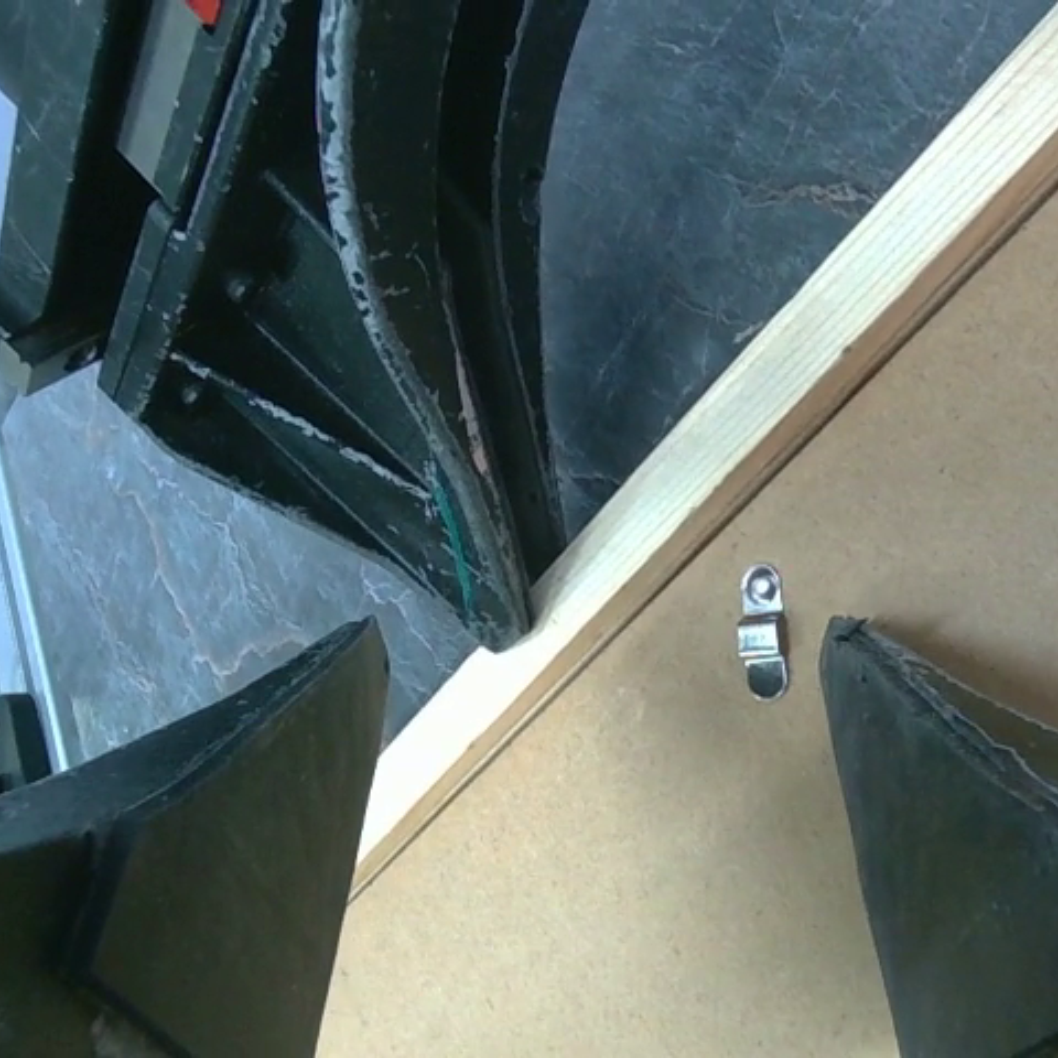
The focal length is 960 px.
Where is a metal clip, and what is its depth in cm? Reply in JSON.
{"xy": [763, 600], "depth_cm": 16.5}
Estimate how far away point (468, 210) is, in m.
0.148
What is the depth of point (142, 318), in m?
0.150
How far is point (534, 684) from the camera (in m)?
0.185
